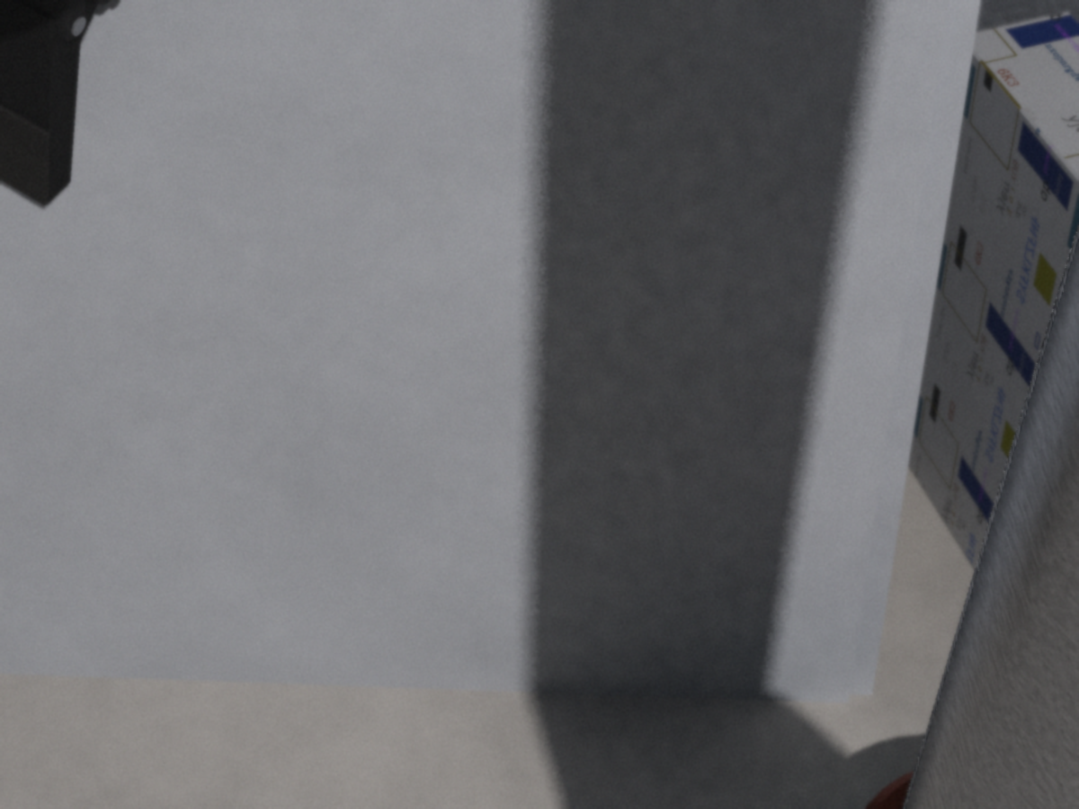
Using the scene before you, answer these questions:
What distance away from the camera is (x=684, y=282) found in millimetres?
524

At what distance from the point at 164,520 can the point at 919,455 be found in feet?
0.878

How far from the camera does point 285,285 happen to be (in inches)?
20.98

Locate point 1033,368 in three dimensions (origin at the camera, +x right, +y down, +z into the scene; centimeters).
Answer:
(14.8, -1.1, 60.5)

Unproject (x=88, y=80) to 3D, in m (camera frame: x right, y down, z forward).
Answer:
(-0.109, -0.079, 0.488)

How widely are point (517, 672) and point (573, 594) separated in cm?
4.5

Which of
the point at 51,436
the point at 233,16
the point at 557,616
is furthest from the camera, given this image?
the point at 557,616

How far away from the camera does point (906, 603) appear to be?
67.7 centimetres

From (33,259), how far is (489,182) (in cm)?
12.5

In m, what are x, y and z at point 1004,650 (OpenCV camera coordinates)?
(0.060, 0.031, 0.258)

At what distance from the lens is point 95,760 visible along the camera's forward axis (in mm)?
640

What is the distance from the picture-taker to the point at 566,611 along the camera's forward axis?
62.4 cm

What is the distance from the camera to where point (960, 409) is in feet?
2.179

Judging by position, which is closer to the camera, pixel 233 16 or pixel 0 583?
pixel 233 16

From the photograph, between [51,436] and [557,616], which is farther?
[557,616]

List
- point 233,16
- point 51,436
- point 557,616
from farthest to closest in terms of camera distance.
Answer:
1. point 557,616
2. point 51,436
3. point 233,16

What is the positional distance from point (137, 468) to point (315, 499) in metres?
0.052

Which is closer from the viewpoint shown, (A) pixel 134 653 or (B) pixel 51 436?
(B) pixel 51 436

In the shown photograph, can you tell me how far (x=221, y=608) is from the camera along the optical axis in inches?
24.93

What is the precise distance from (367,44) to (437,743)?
0.836ft

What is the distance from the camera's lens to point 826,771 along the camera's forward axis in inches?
24.84

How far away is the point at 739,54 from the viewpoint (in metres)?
0.471
